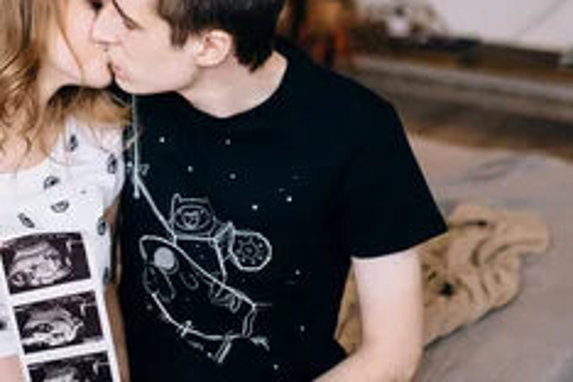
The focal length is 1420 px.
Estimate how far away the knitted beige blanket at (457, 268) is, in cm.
241.8
